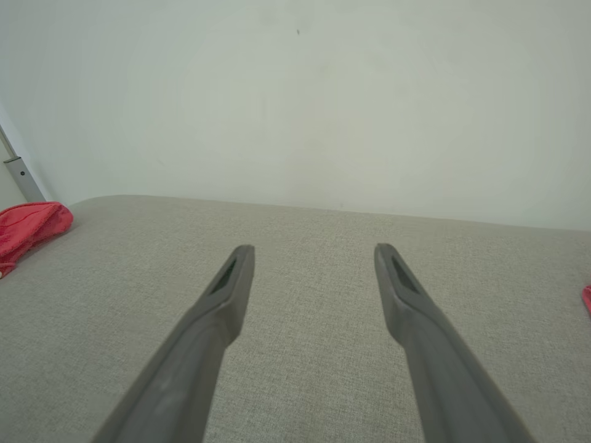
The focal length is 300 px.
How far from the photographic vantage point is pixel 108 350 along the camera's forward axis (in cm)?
25.5

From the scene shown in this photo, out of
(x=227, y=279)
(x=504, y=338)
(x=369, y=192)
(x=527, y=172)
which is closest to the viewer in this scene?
(x=227, y=279)

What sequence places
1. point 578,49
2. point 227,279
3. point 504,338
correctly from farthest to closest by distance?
1. point 578,49
2. point 504,338
3. point 227,279

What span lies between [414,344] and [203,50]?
611 millimetres

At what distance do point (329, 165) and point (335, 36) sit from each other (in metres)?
0.208

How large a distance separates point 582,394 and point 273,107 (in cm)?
53.8

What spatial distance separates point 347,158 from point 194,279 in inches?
13.48

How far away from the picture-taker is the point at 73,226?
18.74 inches

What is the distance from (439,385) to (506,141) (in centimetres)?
48.9

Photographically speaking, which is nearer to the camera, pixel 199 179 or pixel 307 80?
pixel 307 80

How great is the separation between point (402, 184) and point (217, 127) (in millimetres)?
373

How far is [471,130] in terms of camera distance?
0.436 meters

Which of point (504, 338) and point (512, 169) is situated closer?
point (504, 338)

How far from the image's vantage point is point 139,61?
0.608m

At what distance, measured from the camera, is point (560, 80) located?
1.192 ft

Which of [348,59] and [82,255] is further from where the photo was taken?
[348,59]

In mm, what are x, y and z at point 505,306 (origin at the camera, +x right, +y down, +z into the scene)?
(175, 71, 236)

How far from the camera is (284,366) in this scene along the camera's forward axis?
218 millimetres

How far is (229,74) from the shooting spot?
21.54 inches

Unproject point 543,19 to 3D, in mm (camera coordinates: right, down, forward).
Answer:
(315, -258, 342)

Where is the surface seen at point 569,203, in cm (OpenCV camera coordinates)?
(42.8, -2.8, 42.6)

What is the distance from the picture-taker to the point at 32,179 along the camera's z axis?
910 millimetres

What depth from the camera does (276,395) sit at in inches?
7.98
